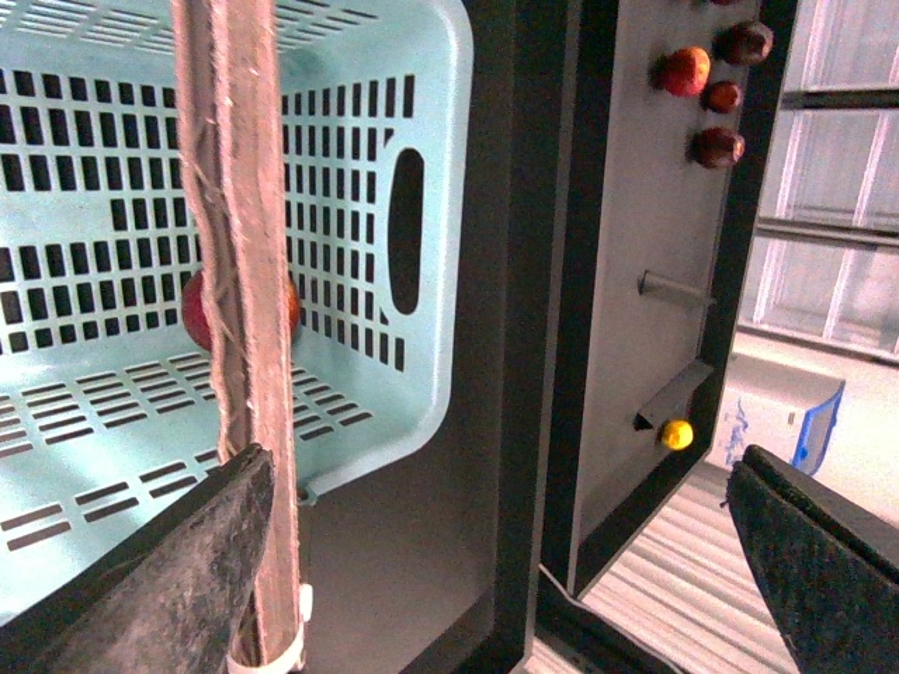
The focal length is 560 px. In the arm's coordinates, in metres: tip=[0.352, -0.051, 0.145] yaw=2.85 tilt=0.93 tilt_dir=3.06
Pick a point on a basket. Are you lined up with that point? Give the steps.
Basket: at (447, 98)
Going straight down, the gripper lands at: (242, 356)
Gap right in the image ~ 0.212 m
Gap up in the image ~ 0.075 m
Image right, in the arm's axes = (cos(yaw), sin(yaw)) = (cos(2.85), sin(2.85)) = (-0.958, 0.287)
Image up, in the arm's axes = (-sin(yaw), cos(yaw)) = (-0.287, -0.958)
Move = gap right * image right + gap up * image up = 0.212 * (-0.958, 0.287) + 0.075 * (-0.287, -0.958) = (-0.225, -0.011) m
Goal = tip + move = (0.352, -0.051) + (-0.225, -0.011) = (0.127, -0.062) m
Length of the move = sqrt((-0.225)**2 + (-0.011)**2) = 0.225 m
Lined up (within 0.02 m)? 0.225 >= 0.02, so no
